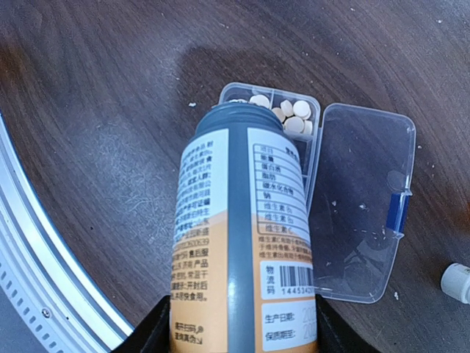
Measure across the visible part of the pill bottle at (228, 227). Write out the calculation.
Real span ≈ 4.5 cm
Edges: (175, 227), (308, 227)
Span in pixels = 308 − 175 = 133 px
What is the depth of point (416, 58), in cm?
16.6
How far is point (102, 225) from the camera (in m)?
0.169
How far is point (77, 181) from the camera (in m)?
0.170
